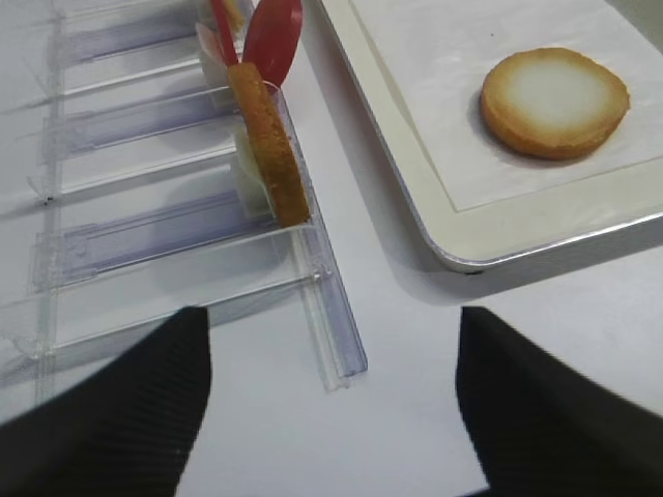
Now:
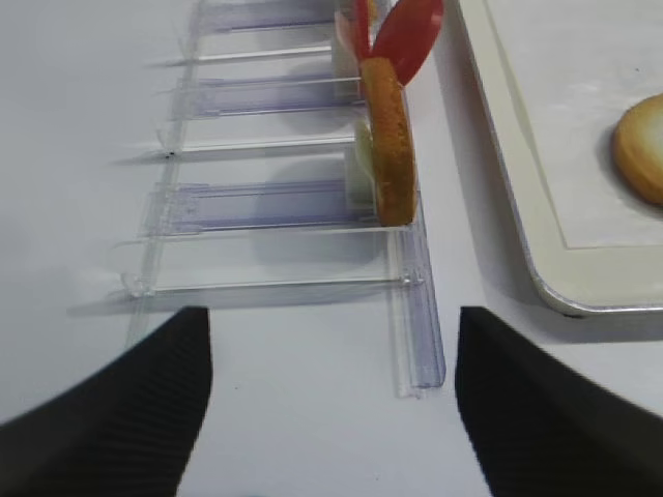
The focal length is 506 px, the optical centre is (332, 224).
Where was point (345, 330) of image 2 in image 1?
[265, 339]
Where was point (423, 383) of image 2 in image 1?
[348, 372]
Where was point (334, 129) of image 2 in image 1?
[218, 141]
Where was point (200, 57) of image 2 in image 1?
[65, 92]
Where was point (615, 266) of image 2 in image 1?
[503, 219]
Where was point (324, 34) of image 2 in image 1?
[192, 47]
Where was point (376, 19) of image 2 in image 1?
[242, 23]
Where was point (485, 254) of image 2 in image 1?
[386, 233]
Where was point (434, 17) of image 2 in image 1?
[294, 14]
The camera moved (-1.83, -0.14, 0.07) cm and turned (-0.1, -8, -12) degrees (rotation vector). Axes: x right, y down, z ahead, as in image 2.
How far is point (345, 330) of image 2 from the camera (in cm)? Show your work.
In image 1: (265, 339)
Lens distortion: small
With the camera's turn undone = (265, 339) rotated by (0.1, 8, 12) degrees = (314, 328)
Parallax in x = 314 - 345 = -31 px
Pixels from centre = 314 - 332 = -18 px
Depth = (focal length * move right - pixels from centre * move ahead) / parallax = (506 * (-1.83) - (-18) * 0.07) / (-31) = (-925.98 - (-1.26)) / (-31) = -924.72 / (-31) = 29.8 cm
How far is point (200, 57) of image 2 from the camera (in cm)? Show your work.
In image 1: (65, 92)
Lens distortion: small
With the camera's turn undone = (65, 92) rotated by (0.1, 8, 12) degrees = (180, 56)
Parallax in x = 180 - 200 = -20 px
Pixels from centre = 180 - 332 = -152 px
Depth = (focal length * move right - pixels from centre * move ahead) / parallax = (506 * (-1.83) - (-152) * 0.07) / (-20) = (-925.98 - (-10.64)) / (-20) = -915.34 / (-20) = 45.8 cm
